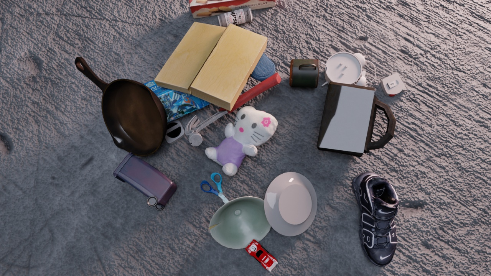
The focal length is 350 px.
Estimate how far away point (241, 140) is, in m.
0.964
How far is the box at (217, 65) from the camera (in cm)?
102.1
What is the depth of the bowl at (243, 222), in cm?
96.6
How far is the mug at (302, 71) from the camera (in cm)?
103.2
